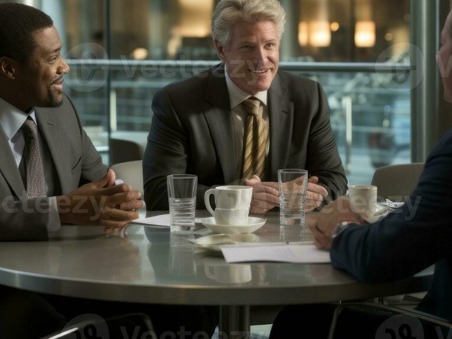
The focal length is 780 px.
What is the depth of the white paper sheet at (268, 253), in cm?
174.5
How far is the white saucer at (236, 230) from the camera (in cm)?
193.4
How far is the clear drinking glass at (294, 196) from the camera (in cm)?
209.4
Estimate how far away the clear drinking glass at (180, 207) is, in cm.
197.7
